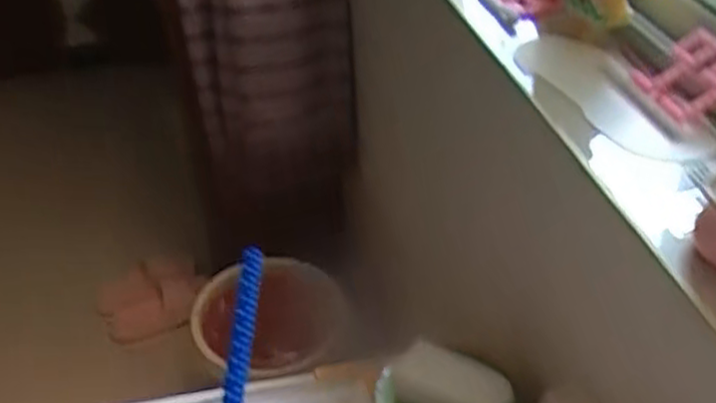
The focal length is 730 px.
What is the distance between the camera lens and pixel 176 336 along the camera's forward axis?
1.58 m

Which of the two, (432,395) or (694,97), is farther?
(432,395)

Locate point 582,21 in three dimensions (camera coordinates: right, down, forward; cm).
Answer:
(20.0, -16.1, 66.7)

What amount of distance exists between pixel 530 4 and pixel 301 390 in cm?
46.0

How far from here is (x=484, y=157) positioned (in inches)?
56.78

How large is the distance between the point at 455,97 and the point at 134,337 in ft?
2.91

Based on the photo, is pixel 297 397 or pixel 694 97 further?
pixel 297 397

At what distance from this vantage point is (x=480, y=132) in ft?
4.69

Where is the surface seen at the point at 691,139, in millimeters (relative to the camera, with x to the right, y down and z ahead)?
(242, -45, 549)

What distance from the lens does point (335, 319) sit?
1.30m

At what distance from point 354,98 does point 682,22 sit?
759 mm

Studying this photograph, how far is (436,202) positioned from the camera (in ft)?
5.11

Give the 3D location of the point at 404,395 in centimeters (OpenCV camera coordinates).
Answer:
(4.0, 17.1, 64.3)

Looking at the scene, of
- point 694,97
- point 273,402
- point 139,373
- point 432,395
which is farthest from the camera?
point 139,373

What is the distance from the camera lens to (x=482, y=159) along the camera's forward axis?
145.1cm

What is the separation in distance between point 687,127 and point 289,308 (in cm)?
86.0

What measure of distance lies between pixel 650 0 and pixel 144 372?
1.36 meters

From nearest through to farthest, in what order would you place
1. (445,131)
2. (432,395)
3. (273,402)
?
(432,395) < (273,402) < (445,131)

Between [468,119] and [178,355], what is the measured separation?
80.7 cm

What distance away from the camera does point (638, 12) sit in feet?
2.00

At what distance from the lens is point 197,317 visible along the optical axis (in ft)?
4.20

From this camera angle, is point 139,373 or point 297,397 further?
point 139,373

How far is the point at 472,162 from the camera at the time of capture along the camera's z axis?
1.47 m
